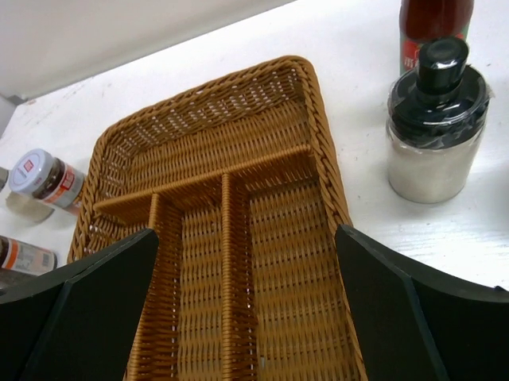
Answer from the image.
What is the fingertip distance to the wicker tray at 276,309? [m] 0.157 metres
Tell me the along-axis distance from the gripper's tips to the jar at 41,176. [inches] 7.0 inches
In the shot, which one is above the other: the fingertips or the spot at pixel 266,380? the fingertips
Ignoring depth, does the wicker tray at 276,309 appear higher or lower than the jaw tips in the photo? lower
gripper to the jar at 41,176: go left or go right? left
